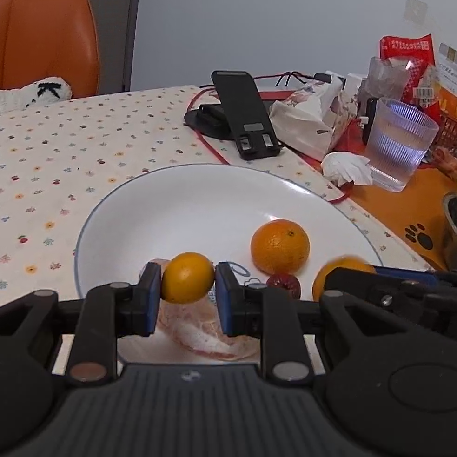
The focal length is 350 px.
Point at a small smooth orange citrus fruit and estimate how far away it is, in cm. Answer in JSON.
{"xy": [280, 246], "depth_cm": 22.4}
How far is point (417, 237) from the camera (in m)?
0.32
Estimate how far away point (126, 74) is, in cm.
178.7
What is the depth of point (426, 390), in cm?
4.4
